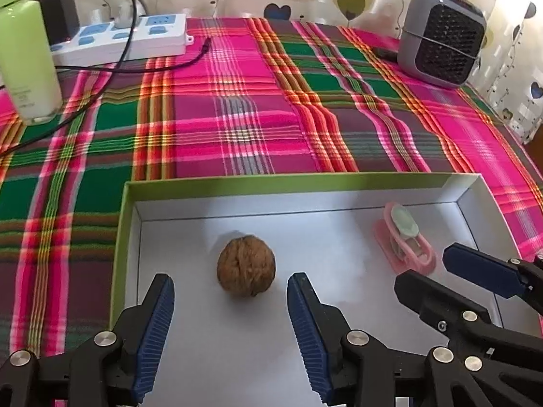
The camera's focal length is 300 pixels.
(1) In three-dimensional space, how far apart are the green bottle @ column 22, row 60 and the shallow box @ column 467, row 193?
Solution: 36.2 cm.
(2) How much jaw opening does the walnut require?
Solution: 2.8 cm.
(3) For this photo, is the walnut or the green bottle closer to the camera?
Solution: The walnut.
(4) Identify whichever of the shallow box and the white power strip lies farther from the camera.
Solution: The white power strip.
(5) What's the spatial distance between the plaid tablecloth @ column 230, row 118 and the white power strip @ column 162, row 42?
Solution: 13.3 cm.
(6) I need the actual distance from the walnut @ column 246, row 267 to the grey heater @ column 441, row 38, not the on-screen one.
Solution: 35.5 cm.
